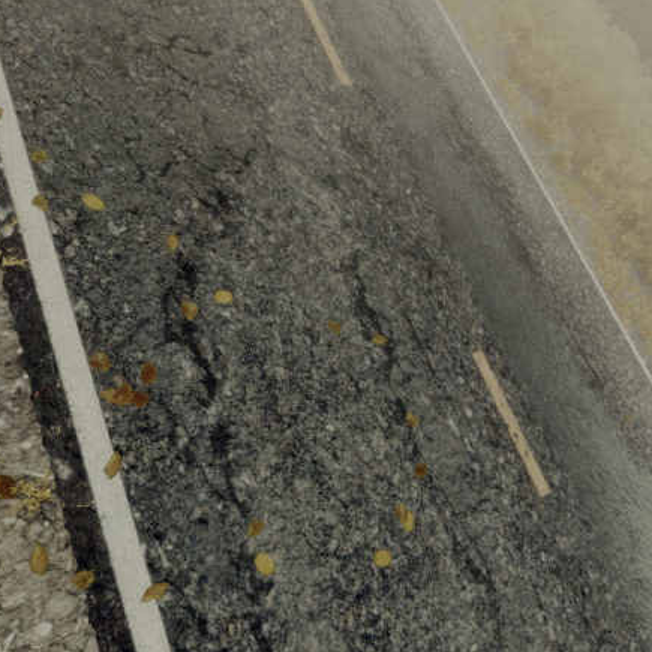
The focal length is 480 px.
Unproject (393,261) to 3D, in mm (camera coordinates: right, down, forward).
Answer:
(676, -642, 4883)

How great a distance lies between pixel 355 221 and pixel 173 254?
1953mm

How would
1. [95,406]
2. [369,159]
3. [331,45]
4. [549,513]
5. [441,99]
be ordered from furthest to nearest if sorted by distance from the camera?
1. [441,99]
2. [331,45]
3. [369,159]
4. [549,513]
5. [95,406]

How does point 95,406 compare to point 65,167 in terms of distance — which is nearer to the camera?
point 95,406

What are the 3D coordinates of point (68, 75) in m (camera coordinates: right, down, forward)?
(-2.07, -2.00, 3.88)

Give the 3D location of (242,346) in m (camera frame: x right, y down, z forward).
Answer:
(-0.64, 0.16, 3.61)

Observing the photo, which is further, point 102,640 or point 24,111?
point 24,111

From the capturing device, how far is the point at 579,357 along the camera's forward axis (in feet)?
19.8

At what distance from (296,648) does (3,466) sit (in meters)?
2.06

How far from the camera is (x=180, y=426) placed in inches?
124

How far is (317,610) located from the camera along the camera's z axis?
307cm

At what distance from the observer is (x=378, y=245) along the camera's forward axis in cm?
487

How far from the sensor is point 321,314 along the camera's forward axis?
412 cm

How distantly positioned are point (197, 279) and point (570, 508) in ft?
13.6

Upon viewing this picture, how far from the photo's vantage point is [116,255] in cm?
344

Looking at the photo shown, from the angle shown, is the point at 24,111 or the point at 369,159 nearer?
the point at 24,111

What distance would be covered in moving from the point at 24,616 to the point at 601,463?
5.44 metres

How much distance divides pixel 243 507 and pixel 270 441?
49 centimetres

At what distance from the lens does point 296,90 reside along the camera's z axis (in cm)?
525

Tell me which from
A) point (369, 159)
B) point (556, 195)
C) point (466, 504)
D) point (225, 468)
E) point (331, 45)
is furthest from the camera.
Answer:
point (556, 195)

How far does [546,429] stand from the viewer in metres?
5.03

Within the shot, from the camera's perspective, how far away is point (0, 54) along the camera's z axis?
3.67m

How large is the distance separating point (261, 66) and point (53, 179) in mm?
2674
